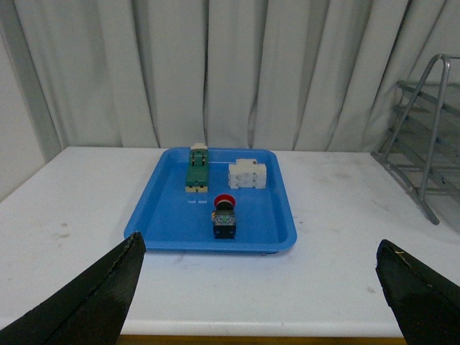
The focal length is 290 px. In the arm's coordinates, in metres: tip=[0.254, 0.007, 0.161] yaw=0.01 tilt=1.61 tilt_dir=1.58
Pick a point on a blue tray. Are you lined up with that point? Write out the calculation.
Blue tray: pixel (171, 217)
Spot straight below the gripper: below the image
Gap right in the image ~ -0.108 m
Gap up in the image ~ 0.342 m
Image right, in the arm's axes = (cos(yaw), sin(yaw)) = (cos(0.01), sin(0.01)) = (1.000, 0.010)
Image up, in the arm's axes = (-sin(yaw), cos(yaw)) = (-0.010, 1.000)
Move = gap right * image right + gap up * image up = -0.108 * (1.000, 0.010) + 0.342 * (-0.010, 1.000) = (-0.111, 0.341) m
New position = tip + move = (0.254, 0.007) + (-0.111, 0.341) = (0.143, 0.348) m
Distance to move = sqrt((-0.111)**2 + 0.341**2) = 0.359 m
Lined up (within 0.02 m)? 0.359 >= 0.02, so no
